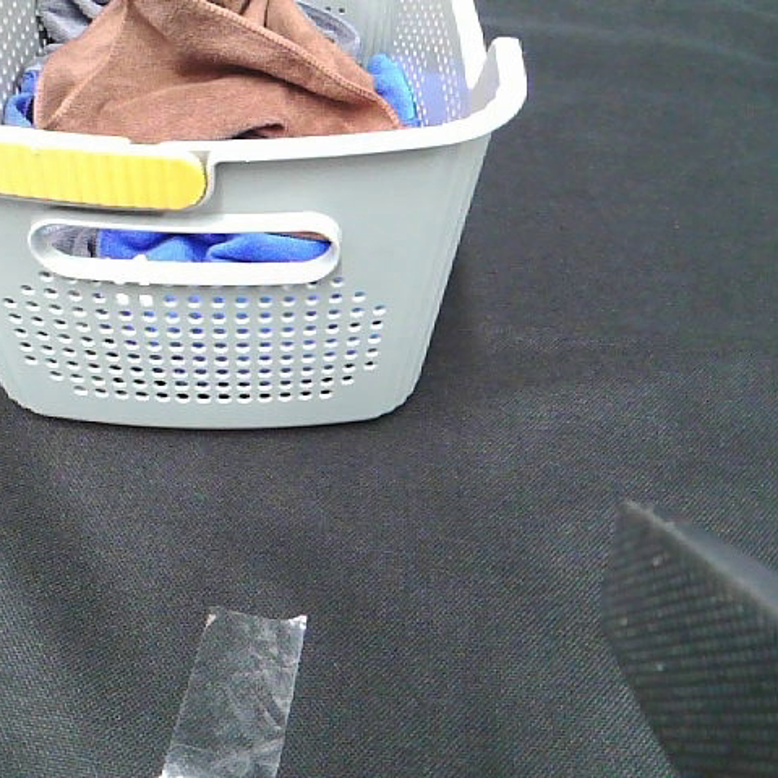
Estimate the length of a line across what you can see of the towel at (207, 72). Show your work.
True size ≈ 19.3 cm
Edges: (42, 72), (365, 72)
Size in pixels = 365 - 42 = 323 px
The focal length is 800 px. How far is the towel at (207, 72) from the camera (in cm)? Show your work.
Distance = focal length · true size / size in pixels = 800 · 19.3 / 323 = 47.8 cm
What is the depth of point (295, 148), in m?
0.28
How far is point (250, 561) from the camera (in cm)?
38.1
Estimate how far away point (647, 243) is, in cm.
52.8
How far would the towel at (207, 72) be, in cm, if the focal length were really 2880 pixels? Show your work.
Distance = focal length · true size / size in pixels = 2880 · 19.3 / 323 = 172.1 cm
